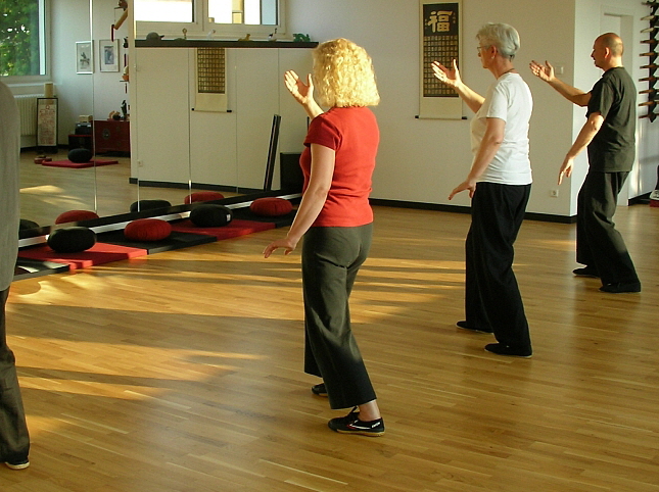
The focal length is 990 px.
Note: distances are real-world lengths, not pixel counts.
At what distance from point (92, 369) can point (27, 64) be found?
301cm

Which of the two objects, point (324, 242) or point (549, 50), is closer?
point (324, 242)

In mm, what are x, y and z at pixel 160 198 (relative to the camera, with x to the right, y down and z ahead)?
(-1391, -391, 8144)

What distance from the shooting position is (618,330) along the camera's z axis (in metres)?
5.25

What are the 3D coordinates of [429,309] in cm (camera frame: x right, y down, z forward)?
(56, 36, 563)

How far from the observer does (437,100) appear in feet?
30.9

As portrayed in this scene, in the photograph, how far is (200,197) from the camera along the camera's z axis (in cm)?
860

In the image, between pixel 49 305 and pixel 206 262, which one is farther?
pixel 206 262

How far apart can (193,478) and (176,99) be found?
540 centimetres

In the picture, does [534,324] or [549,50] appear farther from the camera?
[549,50]

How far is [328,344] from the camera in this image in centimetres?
358

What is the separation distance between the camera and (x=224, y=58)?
8663mm

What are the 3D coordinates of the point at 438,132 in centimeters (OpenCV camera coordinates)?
(104, -108, 947)

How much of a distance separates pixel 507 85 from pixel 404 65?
521cm

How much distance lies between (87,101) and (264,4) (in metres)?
3.41

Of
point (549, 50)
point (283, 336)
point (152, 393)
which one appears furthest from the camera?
point (549, 50)

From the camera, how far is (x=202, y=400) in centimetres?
411

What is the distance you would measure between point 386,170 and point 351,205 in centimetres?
646

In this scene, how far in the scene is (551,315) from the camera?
18.1 feet

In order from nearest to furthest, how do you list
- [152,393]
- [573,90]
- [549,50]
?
[152,393] < [573,90] < [549,50]

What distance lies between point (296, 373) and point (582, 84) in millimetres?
5342

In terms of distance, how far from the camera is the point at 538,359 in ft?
15.4

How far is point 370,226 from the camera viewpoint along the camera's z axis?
3611 mm
